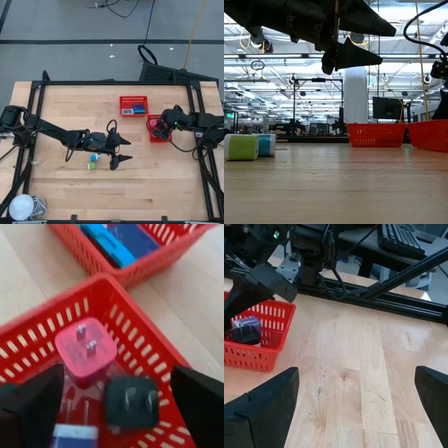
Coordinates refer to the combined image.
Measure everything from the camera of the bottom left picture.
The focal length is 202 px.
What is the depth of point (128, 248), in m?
0.189
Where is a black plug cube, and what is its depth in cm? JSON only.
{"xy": [132, 401], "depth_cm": 11.7}
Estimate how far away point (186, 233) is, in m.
0.190
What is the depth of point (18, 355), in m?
0.136
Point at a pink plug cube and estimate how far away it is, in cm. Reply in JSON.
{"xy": [85, 351], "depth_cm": 12.7}
